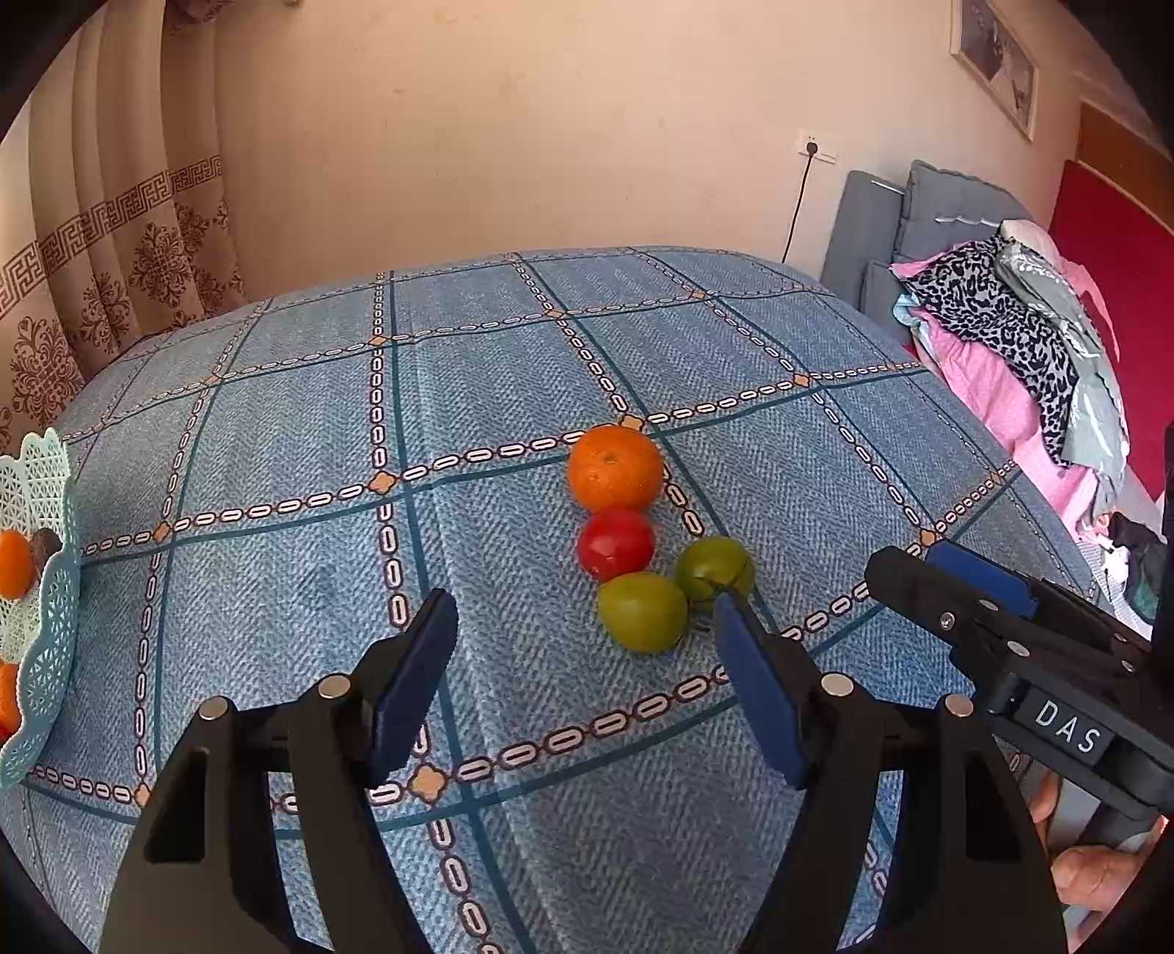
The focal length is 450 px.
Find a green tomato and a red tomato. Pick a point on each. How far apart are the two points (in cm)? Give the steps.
Green tomato: at (642, 607), depth ≈ 13.9 cm
Red tomato: at (617, 541), depth ≈ 15.7 cm
Difference in the image plane ≈ 2.0 cm
Depth difference = 15.7 - 13.9 = 1.8 cm
Straight-line distance = sqrt(difference in the image plane^2 + depth difference^2) = sqrt(2.0^2 + 1.8^2) = 2.7 cm
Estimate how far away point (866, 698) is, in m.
0.066
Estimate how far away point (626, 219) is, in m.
0.986
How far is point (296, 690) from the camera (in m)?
0.123
